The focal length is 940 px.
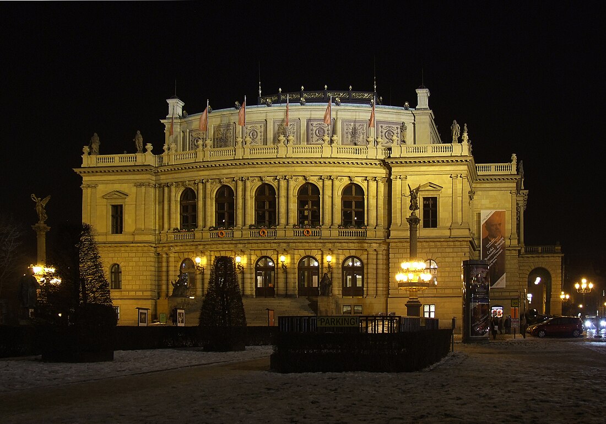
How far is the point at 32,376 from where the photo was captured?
90.5ft

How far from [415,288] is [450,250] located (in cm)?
1621

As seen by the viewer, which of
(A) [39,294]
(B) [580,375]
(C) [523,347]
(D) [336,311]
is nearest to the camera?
(B) [580,375]

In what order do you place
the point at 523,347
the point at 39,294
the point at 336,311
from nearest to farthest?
the point at 39,294, the point at 523,347, the point at 336,311

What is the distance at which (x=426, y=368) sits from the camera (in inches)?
1142

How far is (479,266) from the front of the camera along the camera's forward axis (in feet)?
162

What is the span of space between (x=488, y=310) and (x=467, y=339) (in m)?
2.20

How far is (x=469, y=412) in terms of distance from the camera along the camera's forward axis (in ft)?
62.4

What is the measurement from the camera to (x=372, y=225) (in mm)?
76125

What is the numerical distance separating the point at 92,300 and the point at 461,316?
1689 inches

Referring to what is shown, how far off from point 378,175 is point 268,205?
940 centimetres

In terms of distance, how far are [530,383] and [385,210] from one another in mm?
52971

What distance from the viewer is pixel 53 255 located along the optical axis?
35.0 meters

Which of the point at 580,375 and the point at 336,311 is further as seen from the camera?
the point at 336,311

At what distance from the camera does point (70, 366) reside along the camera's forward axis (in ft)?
102

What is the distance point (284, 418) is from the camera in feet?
60.5

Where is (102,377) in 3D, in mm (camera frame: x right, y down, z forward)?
(-5937, 4900, 27766)

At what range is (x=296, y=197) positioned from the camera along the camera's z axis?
252 feet

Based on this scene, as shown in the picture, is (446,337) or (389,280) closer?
(446,337)

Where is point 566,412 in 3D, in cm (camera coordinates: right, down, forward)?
(533, 405, 1892)

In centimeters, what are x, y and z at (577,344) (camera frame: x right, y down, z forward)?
(1406, 681, 4803)

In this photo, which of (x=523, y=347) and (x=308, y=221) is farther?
(x=308, y=221)

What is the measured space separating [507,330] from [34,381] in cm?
4705
